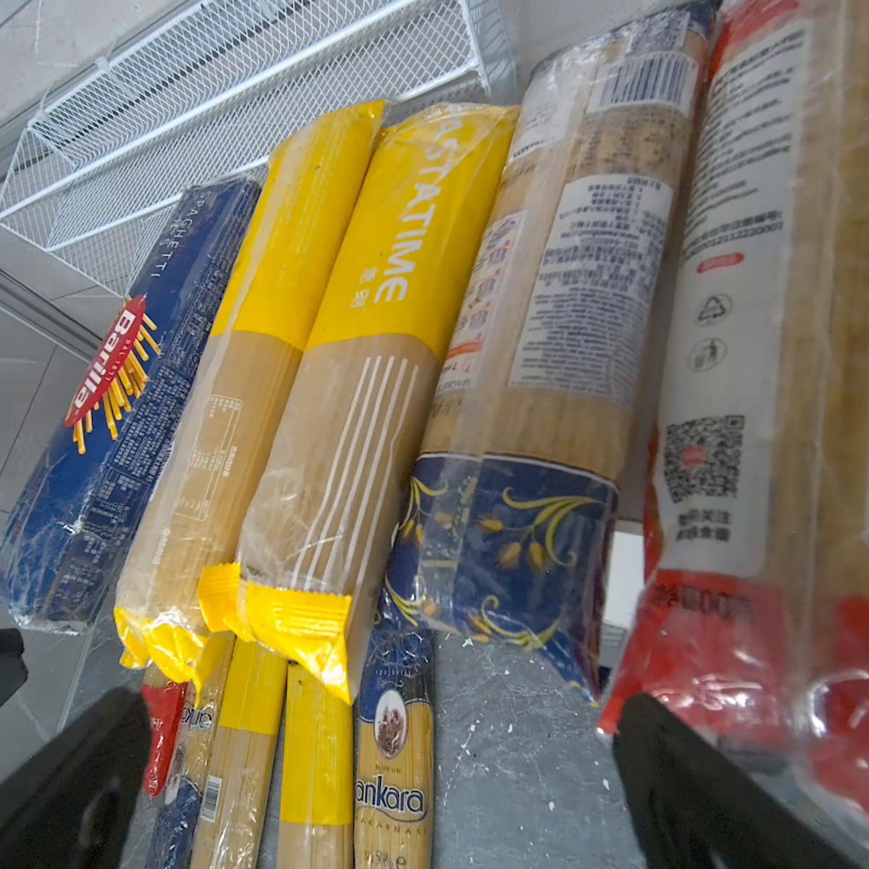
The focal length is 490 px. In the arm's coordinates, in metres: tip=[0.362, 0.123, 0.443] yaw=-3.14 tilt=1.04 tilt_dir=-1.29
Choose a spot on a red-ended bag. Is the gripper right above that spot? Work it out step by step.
Red-ended bag: at (846, 451)
Going straight down, the gripper lands at: (582, 722)
Error right in the picture ≈ 0.103 m
Error up in the picture ≈ 0.050 m
Picture right, in the arm's axes = (cos(yaw), sin(yaw)) = (cos(-3.14), sin(-3.14)) = (-1.000, -0.002)
Picture up, in the arm's axes = (-sin(yaw), cos(yaw)) = (0.002, -1.000)
Move = error right × picture right + error up × picture up = 0.103 × (-1.000, -0.002) + 0.050 × (0.002, -1.000) = (-0.103, -0.050) m
New position = tip + move = (0.362, 0.123) + (-0.103, -0.050) = (0.259, 0.073) m
Distance to move = √((-0.103)² + (-0.050)²) = 0.114 m
Lined up (within 0.02 m)? 0.114 ≥ 0.02, so no
